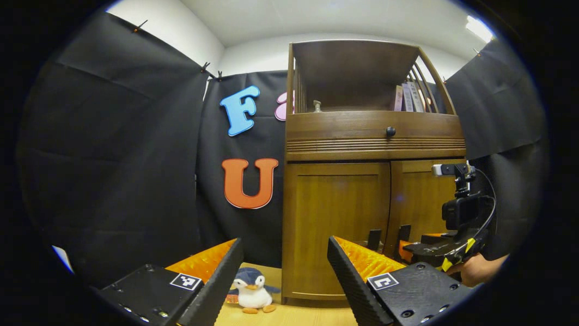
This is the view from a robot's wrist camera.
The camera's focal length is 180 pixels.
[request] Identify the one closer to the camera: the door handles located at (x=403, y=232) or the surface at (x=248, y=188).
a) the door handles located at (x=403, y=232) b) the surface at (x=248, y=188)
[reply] a) the door handles located at (x=403, y=232)
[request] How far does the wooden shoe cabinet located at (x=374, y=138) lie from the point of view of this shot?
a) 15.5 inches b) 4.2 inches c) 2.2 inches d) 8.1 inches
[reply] a) 15.5 inches
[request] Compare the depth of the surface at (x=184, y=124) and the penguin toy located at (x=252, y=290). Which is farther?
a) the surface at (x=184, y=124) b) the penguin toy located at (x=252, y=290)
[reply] a) the surface at (x=184, y=124)
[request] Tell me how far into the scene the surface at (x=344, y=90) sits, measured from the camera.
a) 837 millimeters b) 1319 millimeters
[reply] a) 837 millimeters
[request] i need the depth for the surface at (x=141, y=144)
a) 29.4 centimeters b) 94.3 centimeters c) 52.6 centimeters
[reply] c) 52.6 centimeters
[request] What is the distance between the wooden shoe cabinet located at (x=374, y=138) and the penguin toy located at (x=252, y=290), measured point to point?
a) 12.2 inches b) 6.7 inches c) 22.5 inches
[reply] c) 22.5 inches
